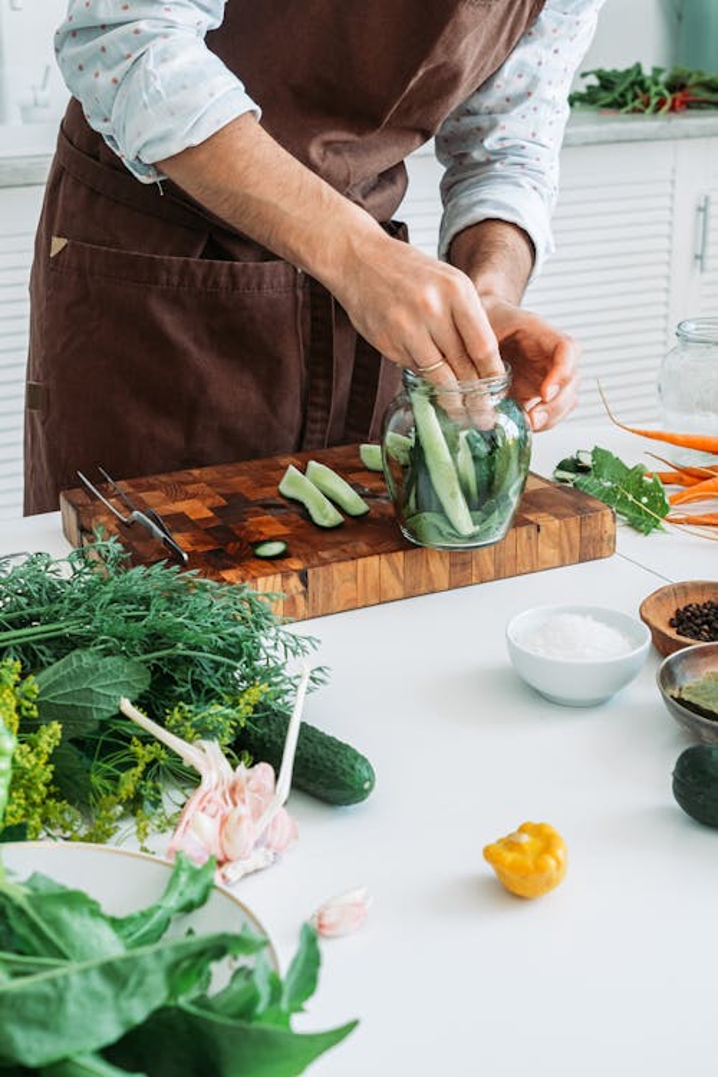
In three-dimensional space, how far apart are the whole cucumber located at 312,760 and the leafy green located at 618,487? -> It comes to 0.57 m.
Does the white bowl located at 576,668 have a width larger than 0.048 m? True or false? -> True.
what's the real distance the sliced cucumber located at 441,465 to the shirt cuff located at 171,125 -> ~0.34 m
